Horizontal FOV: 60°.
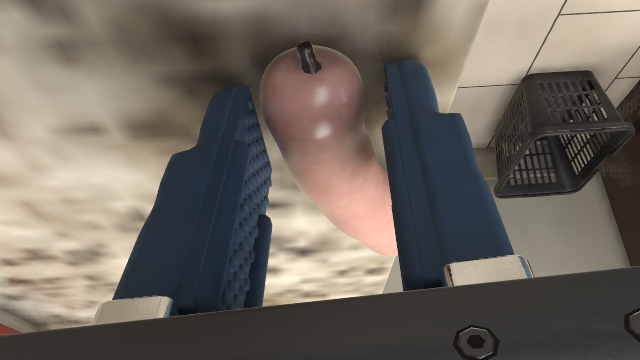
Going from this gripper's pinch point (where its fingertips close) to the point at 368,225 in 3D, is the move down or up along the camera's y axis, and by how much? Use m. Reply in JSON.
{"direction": "down", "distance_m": 0.031}

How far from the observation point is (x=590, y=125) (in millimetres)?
1542

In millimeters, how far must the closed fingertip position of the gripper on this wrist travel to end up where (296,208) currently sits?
76

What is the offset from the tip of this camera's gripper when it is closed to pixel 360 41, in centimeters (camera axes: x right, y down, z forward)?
(0.9, -1.7, -1.7)

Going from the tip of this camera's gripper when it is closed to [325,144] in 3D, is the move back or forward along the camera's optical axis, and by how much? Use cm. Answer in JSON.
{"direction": "back", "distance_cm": 2.2}

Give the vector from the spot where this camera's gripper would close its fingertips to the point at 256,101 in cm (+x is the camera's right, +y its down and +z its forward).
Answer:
(-1.9, -0.5, 0.2)

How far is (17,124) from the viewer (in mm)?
156

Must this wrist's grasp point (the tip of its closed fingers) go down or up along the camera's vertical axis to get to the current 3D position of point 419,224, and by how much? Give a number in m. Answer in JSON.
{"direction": "down", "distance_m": 0.024}

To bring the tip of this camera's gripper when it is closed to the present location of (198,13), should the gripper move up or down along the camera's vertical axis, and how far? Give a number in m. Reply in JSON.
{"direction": "up", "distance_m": 0.020}

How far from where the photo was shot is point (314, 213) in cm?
22.8

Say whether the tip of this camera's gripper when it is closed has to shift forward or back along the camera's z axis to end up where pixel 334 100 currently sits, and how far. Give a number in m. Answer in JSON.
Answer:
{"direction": "back", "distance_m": 0.030}

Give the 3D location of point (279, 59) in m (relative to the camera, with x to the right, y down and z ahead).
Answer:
(-0.009, -0.027, 0.125)

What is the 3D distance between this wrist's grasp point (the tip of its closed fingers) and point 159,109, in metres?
0.046

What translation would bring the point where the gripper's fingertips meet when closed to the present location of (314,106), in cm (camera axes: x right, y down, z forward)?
(-0.2, 0.0, -3.0)

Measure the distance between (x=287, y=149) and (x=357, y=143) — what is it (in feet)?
0.060

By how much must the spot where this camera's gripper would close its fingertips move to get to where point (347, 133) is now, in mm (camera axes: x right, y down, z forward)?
(5, 6, -22)

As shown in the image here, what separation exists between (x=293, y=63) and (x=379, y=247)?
9.6 cm

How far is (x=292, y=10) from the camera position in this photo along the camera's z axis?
0.408ft

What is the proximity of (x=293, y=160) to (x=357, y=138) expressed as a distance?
0.057 ft

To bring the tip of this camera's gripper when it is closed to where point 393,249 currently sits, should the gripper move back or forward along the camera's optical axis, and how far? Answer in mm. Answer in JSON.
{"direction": "forward", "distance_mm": 50}
